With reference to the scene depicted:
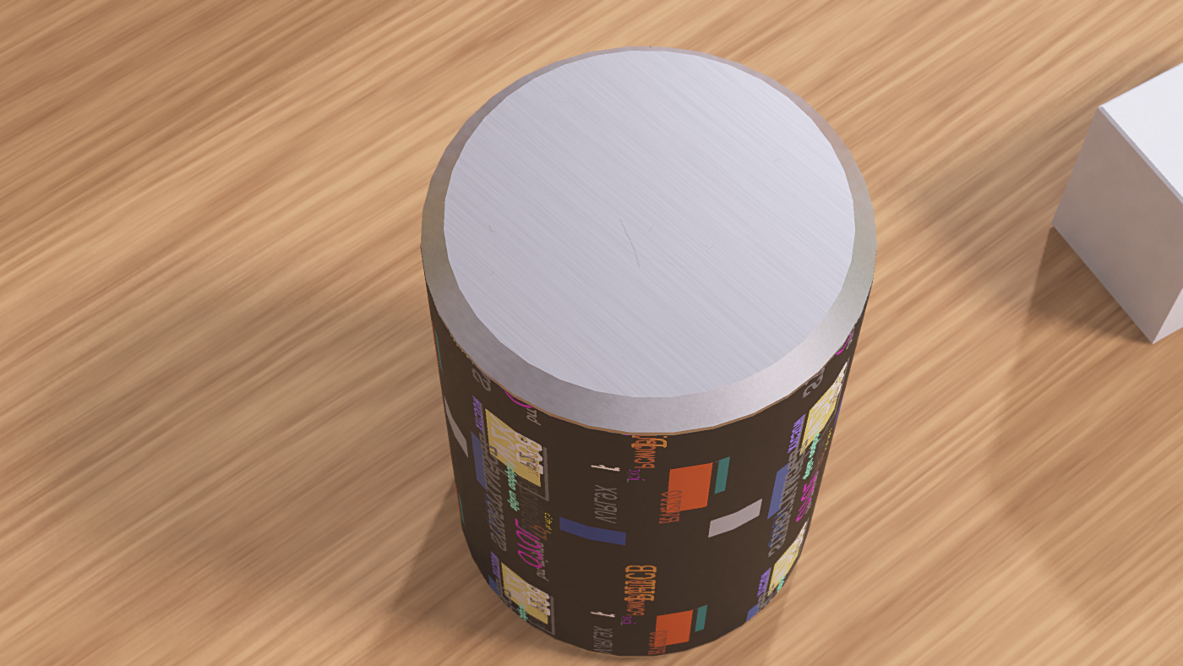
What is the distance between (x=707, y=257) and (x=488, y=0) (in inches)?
7.25

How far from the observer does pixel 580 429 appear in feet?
0.96

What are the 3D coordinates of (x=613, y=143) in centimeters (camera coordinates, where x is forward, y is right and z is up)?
(31.0, 0.4, 3.1)

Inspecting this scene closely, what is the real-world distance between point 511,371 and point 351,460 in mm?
120

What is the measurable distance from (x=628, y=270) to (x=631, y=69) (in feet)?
0.13

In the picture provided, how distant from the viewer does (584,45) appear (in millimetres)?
457

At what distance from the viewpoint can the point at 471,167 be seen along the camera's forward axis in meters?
0.31

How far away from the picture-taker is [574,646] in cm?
37.9

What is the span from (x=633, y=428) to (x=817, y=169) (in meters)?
0.06

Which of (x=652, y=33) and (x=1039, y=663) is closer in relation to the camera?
(x=1039, y=663)

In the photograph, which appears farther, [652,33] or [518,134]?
[652,33]

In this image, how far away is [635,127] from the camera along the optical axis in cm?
31.1

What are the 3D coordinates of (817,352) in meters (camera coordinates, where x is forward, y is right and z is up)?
(0.293, 0.035, -0.003)

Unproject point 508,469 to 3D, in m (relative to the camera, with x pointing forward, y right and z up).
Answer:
(0.319, -0.014, -0.023)

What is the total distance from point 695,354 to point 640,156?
38 millimetres

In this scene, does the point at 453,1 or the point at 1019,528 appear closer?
the point at 1019,528

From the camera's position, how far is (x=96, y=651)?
382 millimetres

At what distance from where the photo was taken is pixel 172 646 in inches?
15.07

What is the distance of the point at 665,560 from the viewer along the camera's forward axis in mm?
333

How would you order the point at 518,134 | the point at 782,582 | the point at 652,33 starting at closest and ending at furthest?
1. the point at 518,134
2. the point at 782,582
3. the point at 652,33

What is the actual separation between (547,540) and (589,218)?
0.212ft

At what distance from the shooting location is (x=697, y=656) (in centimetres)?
38.2

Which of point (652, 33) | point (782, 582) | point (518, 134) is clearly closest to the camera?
point (518, 134)
